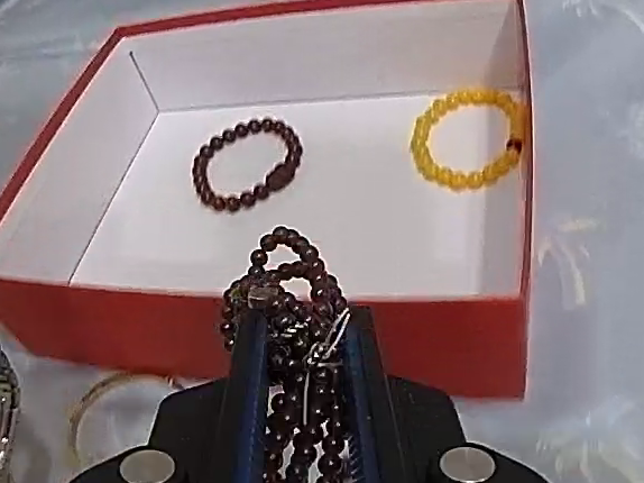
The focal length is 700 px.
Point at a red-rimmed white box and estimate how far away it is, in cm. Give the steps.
Pixel: (100, 261)
Edge pixels: (5, 185), (530, 191)
Span in pixels = sqrt((530 - 5)**2 + (191 - 185)**2) = 525 px
True span ~ 24.5 cm
Depth = focal length * true span / span in pixels = 700 * 24.5 / 525 = 32.7 cm
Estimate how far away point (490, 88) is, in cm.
35.8
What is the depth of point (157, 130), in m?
0.415
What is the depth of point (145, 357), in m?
0.272
